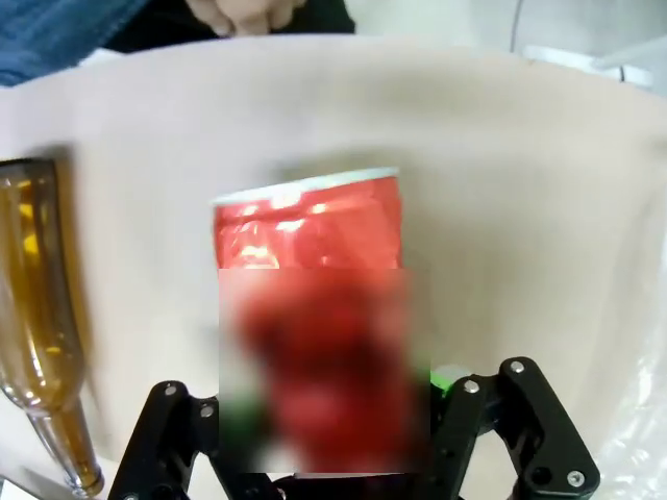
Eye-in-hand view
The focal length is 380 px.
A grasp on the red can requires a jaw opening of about 4.7 cm.
